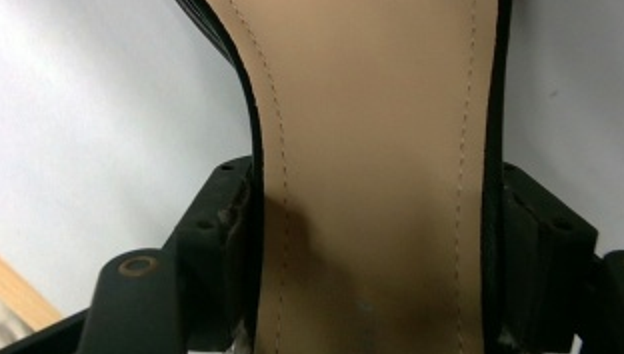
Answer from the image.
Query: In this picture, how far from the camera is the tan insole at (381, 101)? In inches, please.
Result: 3.0
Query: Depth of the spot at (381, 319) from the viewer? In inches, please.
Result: 3.2
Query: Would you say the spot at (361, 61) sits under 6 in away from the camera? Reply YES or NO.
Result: YES
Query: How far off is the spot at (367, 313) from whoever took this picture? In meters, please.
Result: 0.080
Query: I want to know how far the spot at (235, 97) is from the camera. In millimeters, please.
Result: 122
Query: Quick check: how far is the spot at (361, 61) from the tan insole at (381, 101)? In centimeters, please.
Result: 0.8
